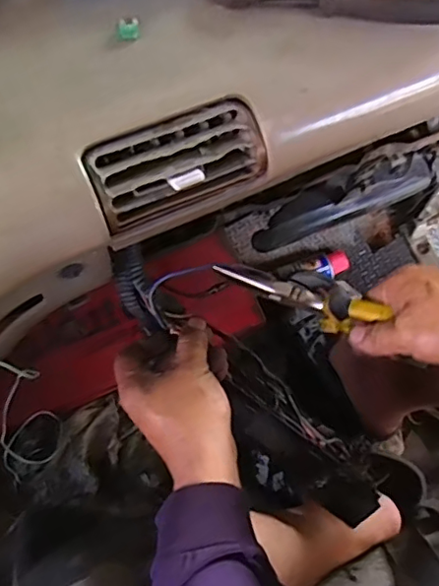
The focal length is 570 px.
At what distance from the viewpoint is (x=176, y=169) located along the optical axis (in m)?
0.347

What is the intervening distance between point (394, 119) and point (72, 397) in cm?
55.1

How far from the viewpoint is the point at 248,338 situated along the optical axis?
0.857 meters

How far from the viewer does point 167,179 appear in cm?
34.7

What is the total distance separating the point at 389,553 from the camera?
0.683 m

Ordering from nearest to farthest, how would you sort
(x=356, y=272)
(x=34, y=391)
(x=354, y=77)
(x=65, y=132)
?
1. (x=65, y=132)
2. (x=354, y=77)
3. (x=34, y=391)
4. (x=356, y=272)

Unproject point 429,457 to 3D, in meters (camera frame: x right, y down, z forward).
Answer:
(0.314, 0.246, 0.845)

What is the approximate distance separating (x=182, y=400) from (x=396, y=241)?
646 millimetres

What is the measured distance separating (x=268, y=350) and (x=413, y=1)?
0.568 m

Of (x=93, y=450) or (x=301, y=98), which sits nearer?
(x=301, y=98)

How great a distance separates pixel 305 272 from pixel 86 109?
1.948 ft

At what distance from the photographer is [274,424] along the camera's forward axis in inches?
22.02

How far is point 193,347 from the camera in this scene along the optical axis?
0.461 metres

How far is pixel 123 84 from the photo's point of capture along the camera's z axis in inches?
13.66

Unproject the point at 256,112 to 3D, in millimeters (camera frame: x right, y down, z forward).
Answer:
(22, -107, 353)

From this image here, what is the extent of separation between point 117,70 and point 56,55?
0.037 meters

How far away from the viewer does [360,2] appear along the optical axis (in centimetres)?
36.0

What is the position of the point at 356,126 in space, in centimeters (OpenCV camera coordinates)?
(8.7, -10.5, 37.8)

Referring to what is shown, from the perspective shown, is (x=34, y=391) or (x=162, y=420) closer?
(x=162, y=420)

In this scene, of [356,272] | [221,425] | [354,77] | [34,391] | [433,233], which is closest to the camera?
[354,77]

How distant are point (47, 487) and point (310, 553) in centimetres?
37.4

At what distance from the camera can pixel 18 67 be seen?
13.63 inches

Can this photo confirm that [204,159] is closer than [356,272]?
Yes
